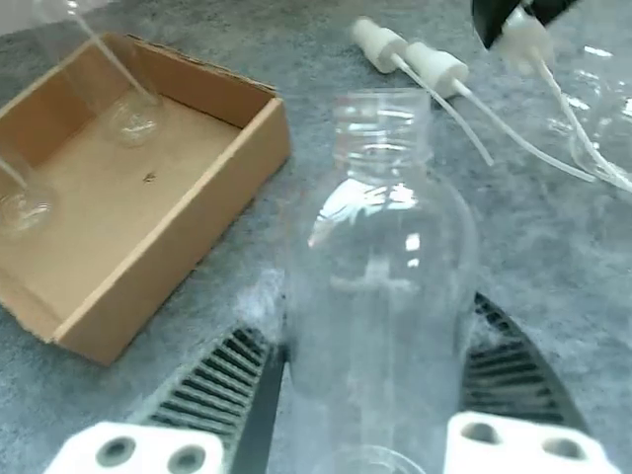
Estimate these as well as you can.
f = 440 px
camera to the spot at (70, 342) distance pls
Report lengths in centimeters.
18 cm

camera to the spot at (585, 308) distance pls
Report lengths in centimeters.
20 cm

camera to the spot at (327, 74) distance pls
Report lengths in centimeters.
30 cm

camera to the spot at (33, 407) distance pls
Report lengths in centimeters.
21 cm

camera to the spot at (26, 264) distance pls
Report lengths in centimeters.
25 cm

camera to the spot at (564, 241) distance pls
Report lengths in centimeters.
21 cm

